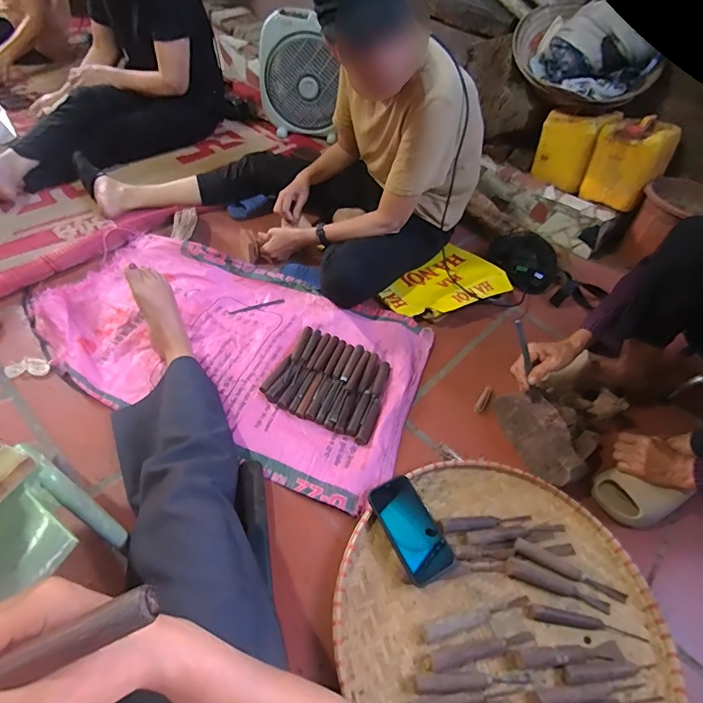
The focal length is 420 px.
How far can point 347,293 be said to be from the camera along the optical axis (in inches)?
38.68

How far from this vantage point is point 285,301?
1014mm

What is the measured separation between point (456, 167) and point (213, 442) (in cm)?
82.0

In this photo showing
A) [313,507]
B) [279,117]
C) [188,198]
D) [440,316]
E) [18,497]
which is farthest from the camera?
[279,117]

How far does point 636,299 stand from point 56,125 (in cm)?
152.7

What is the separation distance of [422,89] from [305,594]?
0.939 metres

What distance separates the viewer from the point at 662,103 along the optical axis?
1.371 metres

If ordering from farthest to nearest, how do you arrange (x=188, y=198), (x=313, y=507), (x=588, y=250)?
(x=588, y=250) → (x=188, y=198) → (x=313, y=507)

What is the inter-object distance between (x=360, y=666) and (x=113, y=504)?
1.499ft

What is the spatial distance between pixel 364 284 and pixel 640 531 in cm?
73.6

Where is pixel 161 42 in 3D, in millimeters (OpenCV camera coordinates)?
(-545, -886, 1216)

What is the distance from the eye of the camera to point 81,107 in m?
1.237

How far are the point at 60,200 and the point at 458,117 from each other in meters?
1.092

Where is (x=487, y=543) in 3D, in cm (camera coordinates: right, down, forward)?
(22.6, 32.0, 70.7)

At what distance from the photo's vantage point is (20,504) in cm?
42.9

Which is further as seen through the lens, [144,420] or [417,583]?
[144,420]

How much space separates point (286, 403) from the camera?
2.708 ft

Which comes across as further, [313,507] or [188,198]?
[188,198]

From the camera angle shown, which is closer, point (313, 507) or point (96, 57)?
point (313, 507)

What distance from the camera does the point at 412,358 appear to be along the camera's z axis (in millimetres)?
940

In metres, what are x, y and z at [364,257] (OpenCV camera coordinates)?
(0.031, -0.217, 0.982)

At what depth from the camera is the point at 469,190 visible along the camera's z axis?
3.722 feet

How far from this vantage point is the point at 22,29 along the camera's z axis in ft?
5.156
